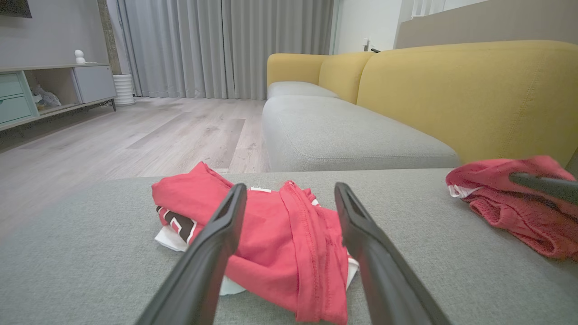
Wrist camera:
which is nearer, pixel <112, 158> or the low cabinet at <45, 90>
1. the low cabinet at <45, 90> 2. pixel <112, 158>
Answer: 2
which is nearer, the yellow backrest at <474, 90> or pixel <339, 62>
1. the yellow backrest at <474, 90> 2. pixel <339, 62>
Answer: 1
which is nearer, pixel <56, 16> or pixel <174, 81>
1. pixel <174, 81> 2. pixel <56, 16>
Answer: 2
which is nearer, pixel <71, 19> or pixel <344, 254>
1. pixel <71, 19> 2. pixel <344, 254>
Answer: 2
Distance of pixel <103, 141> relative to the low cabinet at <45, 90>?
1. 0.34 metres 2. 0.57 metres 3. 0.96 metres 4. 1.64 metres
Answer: 3
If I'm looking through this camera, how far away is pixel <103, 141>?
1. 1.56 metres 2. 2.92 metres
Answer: 1
